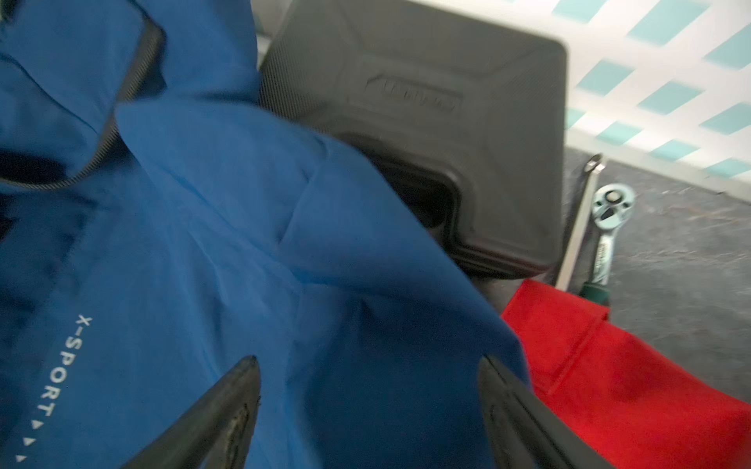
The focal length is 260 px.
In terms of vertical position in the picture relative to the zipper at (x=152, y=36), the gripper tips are further down.
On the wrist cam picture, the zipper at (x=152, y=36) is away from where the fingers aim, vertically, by 11.1 cm up.
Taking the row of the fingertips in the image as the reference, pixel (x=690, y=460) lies below it.
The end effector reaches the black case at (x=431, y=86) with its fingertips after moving 4.5 cm to the right, 8.8 cm up and 16.0 cm forward.
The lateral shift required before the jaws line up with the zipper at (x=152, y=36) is 12.2 cm to the left.
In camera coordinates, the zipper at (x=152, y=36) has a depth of 14.5 cm.
